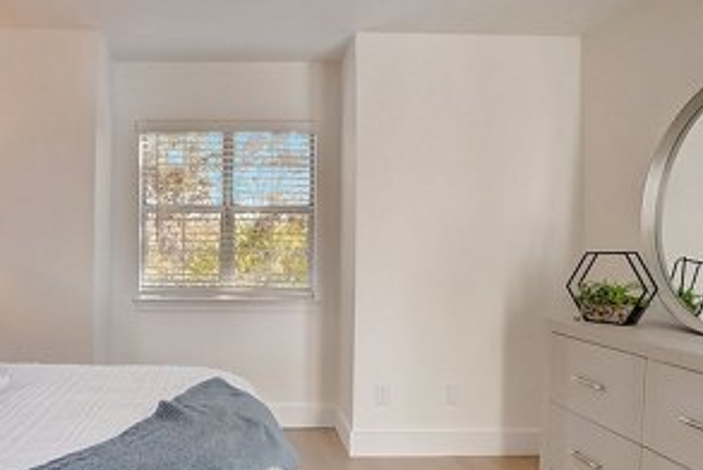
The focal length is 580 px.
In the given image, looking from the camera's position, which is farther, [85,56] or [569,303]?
[569,303]

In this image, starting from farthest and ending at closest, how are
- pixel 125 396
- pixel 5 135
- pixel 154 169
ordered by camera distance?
1. pixel 154 169
2. pixel 5 135
3. pixel 125 396

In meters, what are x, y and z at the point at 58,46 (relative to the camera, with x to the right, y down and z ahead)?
(-1.66, -1.07, 3.05)

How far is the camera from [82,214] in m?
3.05

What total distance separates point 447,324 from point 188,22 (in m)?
2.22

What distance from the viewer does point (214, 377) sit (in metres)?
1.99

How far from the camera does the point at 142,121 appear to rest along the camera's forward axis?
3.59 metres

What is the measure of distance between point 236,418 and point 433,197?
2.22 m

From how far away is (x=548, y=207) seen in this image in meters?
3.62

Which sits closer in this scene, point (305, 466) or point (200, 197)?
point (305, 466)

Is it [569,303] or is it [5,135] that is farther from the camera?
[569,303]

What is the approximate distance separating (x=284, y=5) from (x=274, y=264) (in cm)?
158

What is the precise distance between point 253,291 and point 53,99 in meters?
1.67

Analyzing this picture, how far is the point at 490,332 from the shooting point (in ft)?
11.6

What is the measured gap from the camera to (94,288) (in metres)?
3.05

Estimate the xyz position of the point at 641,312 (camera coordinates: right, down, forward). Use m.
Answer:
(1.26, 0.37, 2.91)

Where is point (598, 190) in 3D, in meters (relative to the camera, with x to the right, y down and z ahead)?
(1.30, -0.23, 3.54)

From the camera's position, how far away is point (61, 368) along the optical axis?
6.65ft

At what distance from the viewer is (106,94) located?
334cm

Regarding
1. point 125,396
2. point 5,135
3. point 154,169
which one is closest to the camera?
point 125,396

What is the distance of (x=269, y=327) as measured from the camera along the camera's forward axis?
371 cm

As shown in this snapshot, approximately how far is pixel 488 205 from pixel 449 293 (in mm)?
556

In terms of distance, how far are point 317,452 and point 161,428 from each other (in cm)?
205
